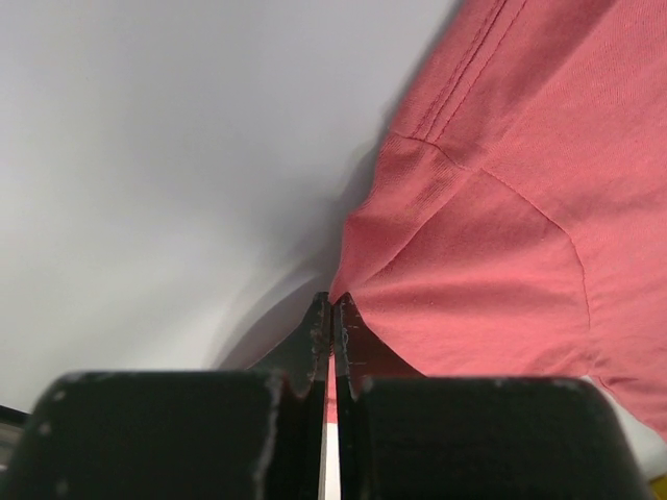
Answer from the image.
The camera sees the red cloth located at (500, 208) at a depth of 6.5 in.
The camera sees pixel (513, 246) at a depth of 6.9 in.
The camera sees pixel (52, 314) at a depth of 5.7 in.
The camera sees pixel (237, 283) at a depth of 6.2 in.
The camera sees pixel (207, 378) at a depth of 1.4 in.
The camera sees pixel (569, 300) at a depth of 8.4 in.
